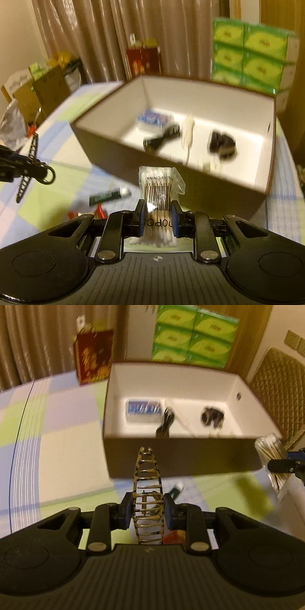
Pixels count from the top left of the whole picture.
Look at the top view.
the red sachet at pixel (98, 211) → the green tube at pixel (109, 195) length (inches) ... 1.5
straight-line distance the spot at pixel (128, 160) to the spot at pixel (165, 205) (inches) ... 6.1
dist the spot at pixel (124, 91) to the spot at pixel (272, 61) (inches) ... 15.2
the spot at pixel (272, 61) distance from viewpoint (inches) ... 12.6
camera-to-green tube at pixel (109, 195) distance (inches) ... 12.2
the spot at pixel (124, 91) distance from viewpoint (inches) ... 15.9
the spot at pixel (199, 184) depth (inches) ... 8.1
